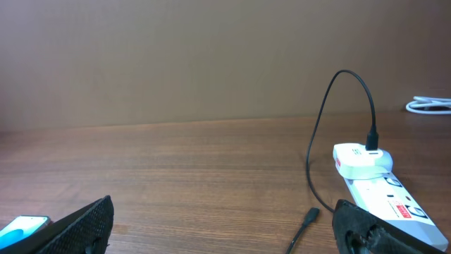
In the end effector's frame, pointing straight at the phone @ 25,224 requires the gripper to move down.
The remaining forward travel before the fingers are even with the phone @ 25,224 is 18.9 centimeters.
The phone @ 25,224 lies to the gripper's left.
